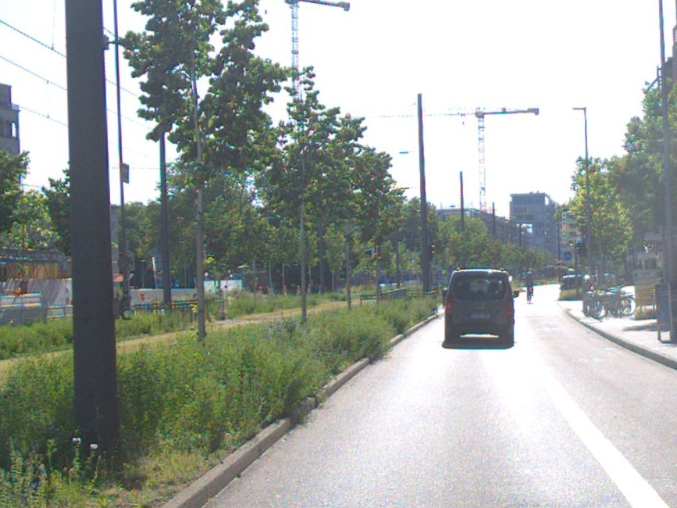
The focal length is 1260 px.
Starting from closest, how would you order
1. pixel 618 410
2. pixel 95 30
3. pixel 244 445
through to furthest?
pixel 95 30, pixel 244 445, pixel 618 410

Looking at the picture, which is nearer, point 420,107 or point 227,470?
point 227,470

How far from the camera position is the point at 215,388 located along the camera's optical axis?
11686 mm

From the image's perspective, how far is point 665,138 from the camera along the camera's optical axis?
33.5 m

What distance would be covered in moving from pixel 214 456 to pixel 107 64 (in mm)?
3207

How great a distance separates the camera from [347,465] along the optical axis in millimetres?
10682

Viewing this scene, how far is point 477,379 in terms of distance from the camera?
19626 mm

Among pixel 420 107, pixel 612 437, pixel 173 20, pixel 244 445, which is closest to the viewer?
pixel 244 445

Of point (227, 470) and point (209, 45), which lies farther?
point (209, 45)

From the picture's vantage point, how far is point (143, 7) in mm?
15592

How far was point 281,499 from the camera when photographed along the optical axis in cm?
919

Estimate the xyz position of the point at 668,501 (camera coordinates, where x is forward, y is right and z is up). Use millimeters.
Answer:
(8674, 2318, -1662)

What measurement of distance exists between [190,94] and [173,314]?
33.3 metres

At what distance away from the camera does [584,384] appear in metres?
18.4

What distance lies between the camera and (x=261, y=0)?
1587 centimetres

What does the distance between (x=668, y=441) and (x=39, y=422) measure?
579cm

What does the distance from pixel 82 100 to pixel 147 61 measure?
5.37 meters

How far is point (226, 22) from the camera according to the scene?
1531 centimetres

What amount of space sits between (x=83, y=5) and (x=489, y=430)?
5.65 meters

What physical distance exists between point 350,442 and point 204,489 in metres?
3.37

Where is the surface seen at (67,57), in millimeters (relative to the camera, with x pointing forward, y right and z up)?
(10648, -2193, 1524)

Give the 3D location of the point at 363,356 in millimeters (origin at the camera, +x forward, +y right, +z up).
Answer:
(23467, 471, -1819)
